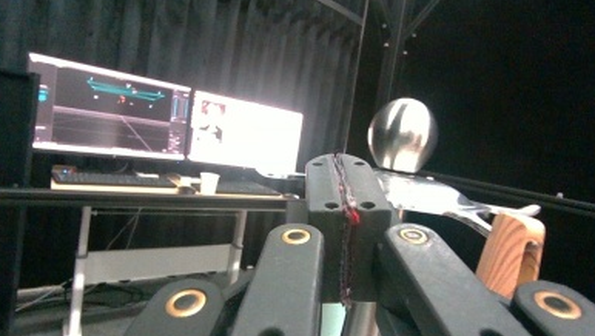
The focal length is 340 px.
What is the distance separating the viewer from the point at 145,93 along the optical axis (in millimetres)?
1466

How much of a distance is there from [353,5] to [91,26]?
1.792 metres

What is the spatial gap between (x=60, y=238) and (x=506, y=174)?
7.022 ft

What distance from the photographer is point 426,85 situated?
1469 mm

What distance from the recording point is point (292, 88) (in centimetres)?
236.0

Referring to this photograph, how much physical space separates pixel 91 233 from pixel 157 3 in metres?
1.262

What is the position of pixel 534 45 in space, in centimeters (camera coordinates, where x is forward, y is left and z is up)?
(112.3, -80.7, 41.8)

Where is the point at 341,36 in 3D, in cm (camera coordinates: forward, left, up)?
(257.4, -33.8, 101.1)

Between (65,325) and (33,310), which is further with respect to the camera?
(33,310)

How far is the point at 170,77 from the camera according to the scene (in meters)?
1.900

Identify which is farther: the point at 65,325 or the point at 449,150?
the point at 65,325

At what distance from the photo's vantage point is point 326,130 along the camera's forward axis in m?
2.577

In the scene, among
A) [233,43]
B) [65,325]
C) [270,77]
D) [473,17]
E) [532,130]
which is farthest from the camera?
[270,77]

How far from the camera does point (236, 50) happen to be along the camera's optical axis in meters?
2.114

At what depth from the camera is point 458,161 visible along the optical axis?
133.2 centimetres

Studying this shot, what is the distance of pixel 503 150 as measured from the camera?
119.6 cm

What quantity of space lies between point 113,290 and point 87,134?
103.6 cm
